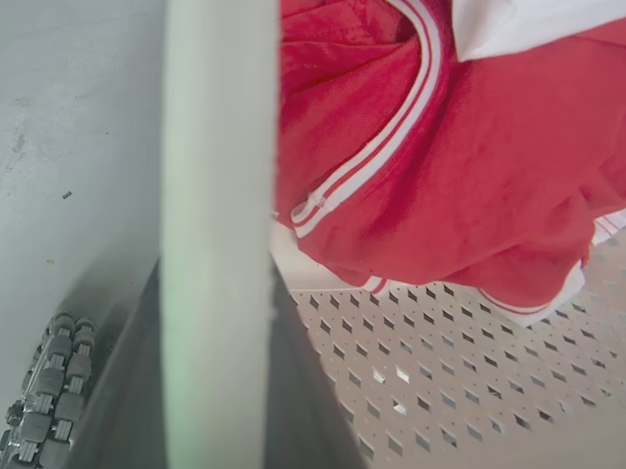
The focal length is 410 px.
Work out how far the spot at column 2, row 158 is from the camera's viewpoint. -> ~10.3 inches.
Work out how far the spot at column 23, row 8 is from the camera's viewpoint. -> ~9.1 inches.
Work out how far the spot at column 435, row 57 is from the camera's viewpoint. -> ~8.3 inches.
